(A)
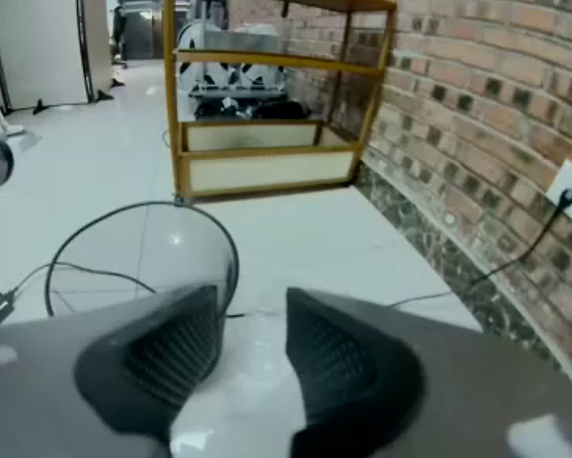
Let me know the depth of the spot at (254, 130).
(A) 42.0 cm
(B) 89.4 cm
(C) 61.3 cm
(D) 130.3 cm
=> B
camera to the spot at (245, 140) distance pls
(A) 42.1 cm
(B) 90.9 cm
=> B
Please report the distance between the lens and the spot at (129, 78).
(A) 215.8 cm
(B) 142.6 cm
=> A
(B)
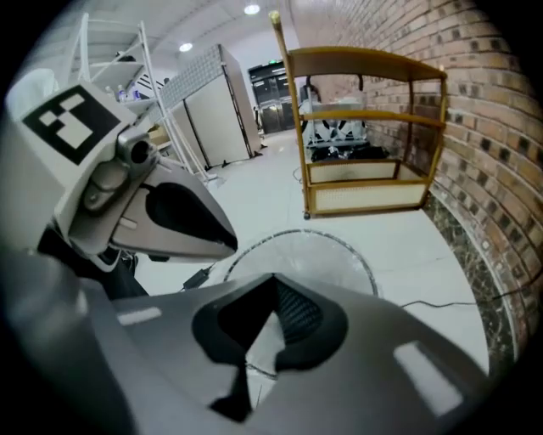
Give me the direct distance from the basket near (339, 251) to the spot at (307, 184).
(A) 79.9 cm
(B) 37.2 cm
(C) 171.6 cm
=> B
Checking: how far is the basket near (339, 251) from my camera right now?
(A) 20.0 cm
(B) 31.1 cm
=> A
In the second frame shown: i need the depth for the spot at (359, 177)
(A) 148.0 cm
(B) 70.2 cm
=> B
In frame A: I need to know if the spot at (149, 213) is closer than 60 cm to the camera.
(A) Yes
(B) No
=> A
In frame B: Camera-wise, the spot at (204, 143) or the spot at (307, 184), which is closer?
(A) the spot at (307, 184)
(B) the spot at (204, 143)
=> A
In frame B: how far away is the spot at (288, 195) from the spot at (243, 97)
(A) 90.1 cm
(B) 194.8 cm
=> B
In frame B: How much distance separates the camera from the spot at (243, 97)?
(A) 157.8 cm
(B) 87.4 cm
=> A
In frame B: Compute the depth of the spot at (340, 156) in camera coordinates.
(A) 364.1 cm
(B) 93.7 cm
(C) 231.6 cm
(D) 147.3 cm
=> B
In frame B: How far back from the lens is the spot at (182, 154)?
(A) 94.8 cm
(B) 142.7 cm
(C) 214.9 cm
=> A
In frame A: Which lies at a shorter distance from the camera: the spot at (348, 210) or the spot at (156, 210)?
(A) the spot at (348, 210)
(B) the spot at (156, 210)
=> B
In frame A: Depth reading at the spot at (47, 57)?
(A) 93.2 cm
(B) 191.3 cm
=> A
